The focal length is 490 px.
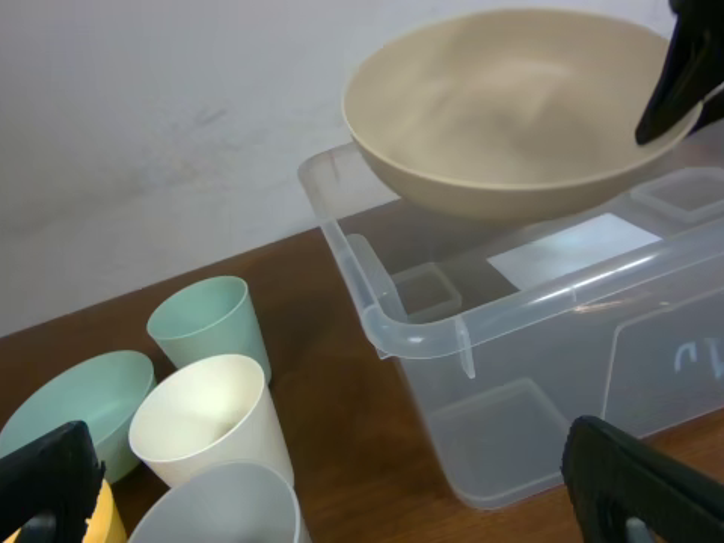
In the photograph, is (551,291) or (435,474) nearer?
(551,291)

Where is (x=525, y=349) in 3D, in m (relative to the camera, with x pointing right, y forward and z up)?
(0.068, 0.208, -0.033)

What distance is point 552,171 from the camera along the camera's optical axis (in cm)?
30.8

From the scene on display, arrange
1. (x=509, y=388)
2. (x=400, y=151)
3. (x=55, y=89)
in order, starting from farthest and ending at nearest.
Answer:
1. (x=55, y=89)
2. (x=400, y=151)
3. (x=509, y=388)

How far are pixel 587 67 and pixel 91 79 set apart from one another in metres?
0.484

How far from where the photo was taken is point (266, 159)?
58.3 cm

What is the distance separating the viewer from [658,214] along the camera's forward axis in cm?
44.1

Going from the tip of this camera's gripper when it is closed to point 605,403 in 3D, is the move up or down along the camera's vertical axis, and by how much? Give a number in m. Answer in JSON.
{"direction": "down", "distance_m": 0.030}

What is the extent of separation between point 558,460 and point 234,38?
0.503m

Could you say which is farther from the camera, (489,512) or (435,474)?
(435,474)

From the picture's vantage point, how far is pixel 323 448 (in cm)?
32.1

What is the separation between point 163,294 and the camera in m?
0.581

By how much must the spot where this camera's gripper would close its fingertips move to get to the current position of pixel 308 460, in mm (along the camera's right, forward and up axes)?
(-29, 220, -89)

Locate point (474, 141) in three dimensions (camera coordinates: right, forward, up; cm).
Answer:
(7.5, 33.1, 8.7)

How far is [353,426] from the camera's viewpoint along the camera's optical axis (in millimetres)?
331

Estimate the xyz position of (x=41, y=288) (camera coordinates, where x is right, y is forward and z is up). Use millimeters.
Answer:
(-404, 593, -22)

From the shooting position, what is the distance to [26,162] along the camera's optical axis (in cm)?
53.2

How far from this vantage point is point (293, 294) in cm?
49.9

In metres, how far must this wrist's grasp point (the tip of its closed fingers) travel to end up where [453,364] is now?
0.114

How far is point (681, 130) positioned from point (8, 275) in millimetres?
686

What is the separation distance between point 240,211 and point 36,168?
234mm

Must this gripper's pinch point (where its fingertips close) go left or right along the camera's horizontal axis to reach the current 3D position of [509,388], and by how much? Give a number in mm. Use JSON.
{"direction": "right", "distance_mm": 70}

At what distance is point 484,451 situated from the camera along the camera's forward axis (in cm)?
23.9

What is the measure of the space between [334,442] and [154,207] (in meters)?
0.396

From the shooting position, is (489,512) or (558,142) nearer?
(489,512)

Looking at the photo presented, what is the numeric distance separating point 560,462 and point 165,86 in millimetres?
519

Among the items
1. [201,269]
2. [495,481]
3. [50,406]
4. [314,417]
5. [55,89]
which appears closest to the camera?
[495,481]
